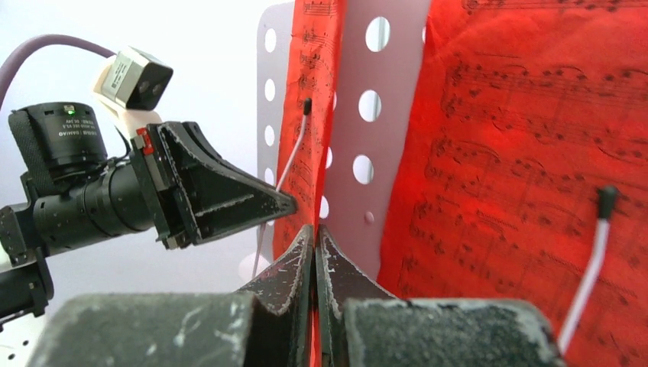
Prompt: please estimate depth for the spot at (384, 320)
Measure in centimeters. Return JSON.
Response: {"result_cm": 3.3}

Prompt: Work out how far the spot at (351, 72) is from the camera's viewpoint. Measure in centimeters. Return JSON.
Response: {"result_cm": 23.9}

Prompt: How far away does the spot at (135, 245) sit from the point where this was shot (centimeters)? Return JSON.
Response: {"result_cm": 74.0}

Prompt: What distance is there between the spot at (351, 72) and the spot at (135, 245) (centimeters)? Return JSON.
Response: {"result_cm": 70.4}

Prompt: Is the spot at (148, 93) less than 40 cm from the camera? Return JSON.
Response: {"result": true}

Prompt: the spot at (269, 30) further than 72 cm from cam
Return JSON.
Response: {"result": false}

